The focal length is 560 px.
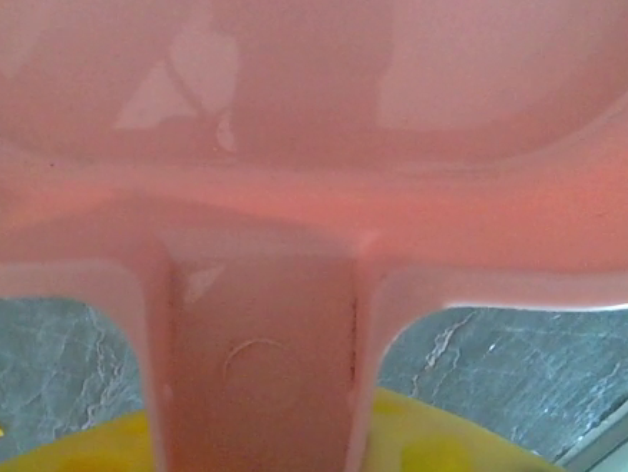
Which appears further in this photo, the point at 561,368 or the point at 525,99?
the point at 561,368

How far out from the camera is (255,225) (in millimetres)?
65

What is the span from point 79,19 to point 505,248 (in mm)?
65

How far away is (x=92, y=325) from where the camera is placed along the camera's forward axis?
0.528 feet

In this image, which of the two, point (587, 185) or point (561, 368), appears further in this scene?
point (561, 368)

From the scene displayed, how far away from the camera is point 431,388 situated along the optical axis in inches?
7.27

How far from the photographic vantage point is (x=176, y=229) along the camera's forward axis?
2.53 inches

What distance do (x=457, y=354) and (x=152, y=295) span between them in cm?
13.8

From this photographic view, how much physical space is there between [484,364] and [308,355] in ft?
0.430

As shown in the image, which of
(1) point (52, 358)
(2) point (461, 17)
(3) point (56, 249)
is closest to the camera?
(3) point (56, 249)

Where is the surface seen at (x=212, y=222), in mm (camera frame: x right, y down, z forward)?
(-12, -2, 66)

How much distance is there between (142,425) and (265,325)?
0.027m

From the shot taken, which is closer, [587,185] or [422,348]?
[587,185]

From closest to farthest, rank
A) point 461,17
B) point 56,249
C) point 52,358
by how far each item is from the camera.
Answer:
1. point 56,249
2. point 461,17
3. point 52,358

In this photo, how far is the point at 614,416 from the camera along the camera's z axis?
0.651 ft

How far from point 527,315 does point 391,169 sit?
10.7cm

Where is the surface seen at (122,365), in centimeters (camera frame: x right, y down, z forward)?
(-5.9, 4.0, 17.0)

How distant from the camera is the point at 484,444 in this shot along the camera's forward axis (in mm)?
74

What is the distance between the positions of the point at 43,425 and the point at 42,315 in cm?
4.7

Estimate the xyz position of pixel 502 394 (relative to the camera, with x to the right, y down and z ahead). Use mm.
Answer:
(59, 50, 189)

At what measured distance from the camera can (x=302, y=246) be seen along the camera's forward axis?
6.1cm

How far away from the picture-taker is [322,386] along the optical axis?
0.214 feet

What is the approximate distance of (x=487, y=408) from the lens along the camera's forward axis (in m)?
0.192
